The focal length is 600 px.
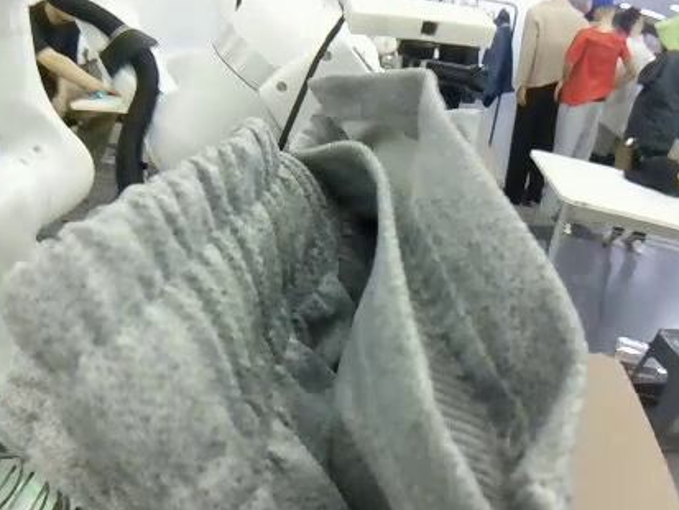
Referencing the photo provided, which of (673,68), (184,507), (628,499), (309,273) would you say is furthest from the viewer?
(673,68)

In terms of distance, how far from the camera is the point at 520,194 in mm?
4296

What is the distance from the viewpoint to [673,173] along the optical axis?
186.5 cm

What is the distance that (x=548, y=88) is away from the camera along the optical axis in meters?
3.90

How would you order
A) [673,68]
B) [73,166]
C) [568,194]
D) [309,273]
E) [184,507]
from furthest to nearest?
[673,68]
[568,194]
[73,166]
[309,273]
[184,507]

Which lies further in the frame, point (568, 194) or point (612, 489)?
point (568, 194)

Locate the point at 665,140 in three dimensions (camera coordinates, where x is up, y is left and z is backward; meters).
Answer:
(0.787, -2.150, -3.503)

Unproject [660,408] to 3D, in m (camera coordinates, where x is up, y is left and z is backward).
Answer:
(-0.535, -1.141, -1.856)

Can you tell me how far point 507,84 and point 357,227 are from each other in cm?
428.2

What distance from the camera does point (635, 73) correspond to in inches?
139.30

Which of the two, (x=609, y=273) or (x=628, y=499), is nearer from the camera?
(x=628, y=499)

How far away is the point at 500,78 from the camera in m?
3.97

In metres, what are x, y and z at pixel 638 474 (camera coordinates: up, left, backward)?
(-0.259, -0.358, -0.615)

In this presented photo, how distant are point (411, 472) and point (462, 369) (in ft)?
0.06

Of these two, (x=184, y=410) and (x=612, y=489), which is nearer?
(x=184, y=410)

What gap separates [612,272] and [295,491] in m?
3.66

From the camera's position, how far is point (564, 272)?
3.24 m

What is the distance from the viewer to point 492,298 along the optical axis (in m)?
0.08

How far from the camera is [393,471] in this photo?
7.3cm

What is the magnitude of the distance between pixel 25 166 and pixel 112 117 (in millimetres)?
2108

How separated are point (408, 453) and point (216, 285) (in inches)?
1.32

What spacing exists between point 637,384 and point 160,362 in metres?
2.36

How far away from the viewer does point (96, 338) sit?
6.7cm
